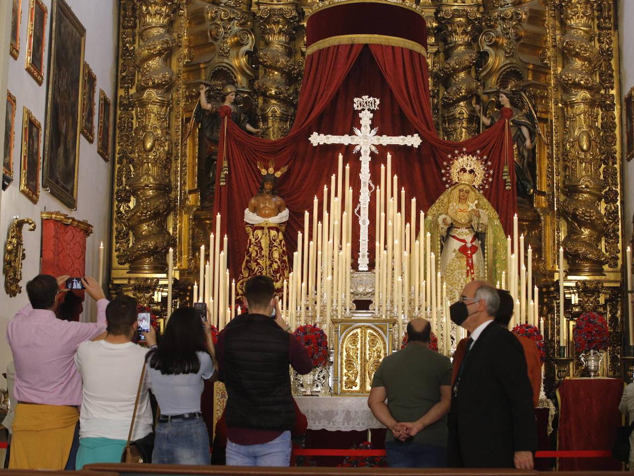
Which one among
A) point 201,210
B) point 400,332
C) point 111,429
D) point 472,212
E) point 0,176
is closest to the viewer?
point 111,429

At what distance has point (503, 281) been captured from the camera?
11170 mm

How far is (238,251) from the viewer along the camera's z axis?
1296cm

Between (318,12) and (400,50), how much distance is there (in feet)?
3.89

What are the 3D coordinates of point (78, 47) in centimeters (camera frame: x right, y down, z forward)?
(-292, -233, 1248)

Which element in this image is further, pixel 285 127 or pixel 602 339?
pixel 285 127

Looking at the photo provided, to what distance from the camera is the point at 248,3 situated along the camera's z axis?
15.2m

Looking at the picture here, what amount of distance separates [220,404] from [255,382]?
2.65 meters

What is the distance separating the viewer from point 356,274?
10347 mm

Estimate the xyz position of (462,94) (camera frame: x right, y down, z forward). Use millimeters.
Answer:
(2044, -2014, 14350)

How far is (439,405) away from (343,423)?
177 cm

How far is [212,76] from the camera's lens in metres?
14.6

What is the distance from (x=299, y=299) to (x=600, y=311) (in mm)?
5344

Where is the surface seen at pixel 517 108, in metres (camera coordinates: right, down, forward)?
(2.82, -1.82, 14.32)

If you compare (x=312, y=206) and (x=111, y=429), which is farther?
(x=312, y=206)

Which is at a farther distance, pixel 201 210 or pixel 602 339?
pixel 201 210

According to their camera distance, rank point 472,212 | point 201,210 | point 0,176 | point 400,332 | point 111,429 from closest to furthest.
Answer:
point 111,429 → point 0,176 → point 400,332 → point 472,212 → point 201,210

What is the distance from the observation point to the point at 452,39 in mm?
14732

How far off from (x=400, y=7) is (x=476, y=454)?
852cm

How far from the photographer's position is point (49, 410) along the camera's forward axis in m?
6.15

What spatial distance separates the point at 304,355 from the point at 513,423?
1289 mm

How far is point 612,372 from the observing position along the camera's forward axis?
13659mm

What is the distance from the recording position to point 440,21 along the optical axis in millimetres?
14981
